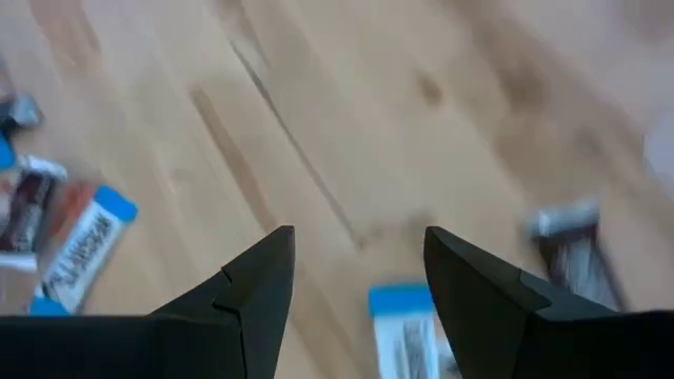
After turning the printed photo 360 degrees, which side of the blue-and-white bar at (405,326) is the dark bar at (574,253) on, right or left?
Right.
Would the dark bar at (574,253) survive a crop that discards everything to the right of the gripper?
No.
